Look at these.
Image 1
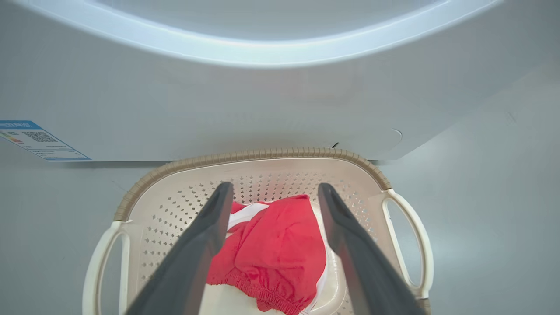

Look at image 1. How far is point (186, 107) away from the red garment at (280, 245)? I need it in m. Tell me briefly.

0.17 m

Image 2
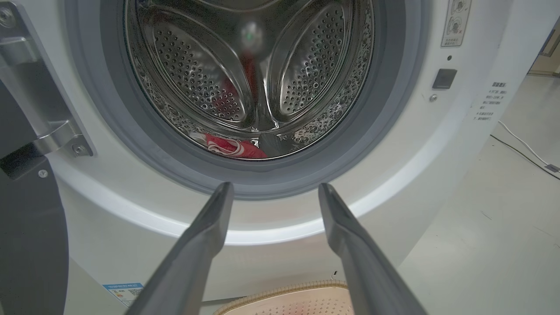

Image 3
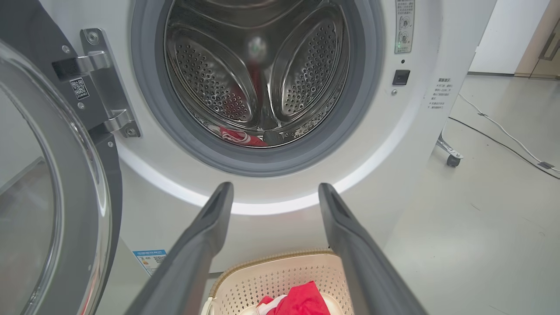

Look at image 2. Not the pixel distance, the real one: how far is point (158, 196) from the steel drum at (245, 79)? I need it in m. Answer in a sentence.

I'd say 0.36 m.

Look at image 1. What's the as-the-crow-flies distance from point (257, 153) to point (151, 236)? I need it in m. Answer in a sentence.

I'd say 0.15 m.

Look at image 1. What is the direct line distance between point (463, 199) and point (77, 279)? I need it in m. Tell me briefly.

approx 0.65 m

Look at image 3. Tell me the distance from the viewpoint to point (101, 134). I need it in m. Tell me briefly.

About 0.24 m.

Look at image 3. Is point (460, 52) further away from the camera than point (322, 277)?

no

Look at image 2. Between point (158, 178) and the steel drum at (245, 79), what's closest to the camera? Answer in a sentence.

That would be point (158, 178).

